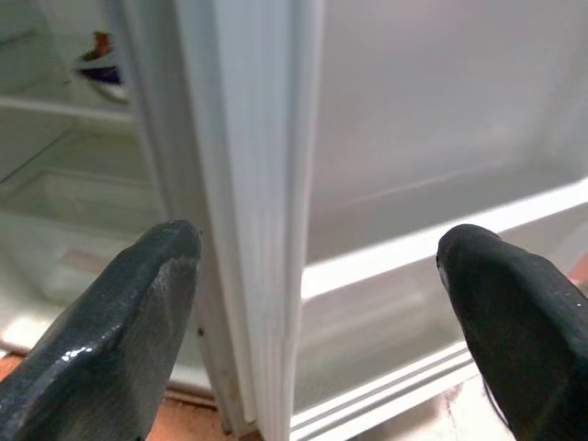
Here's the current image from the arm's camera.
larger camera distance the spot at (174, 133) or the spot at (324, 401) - The spot at (324, 401)
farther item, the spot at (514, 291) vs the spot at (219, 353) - The spot at (219, 353)
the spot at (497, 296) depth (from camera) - 3 inches
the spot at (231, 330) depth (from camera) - 13 inches
